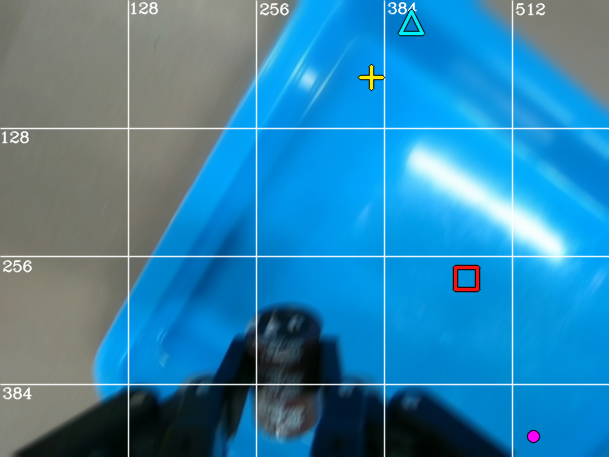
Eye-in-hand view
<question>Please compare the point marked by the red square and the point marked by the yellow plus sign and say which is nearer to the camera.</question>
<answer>The point marked by the yellow plus sign.</answer>
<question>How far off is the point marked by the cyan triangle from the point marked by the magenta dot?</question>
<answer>0.255 m.</answer>
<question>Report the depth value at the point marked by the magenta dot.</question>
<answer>0.235 m.</answer>
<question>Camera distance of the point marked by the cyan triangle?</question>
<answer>0.155 m.</answer>
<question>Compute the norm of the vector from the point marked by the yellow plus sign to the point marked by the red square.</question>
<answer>0.119 m.</answer>
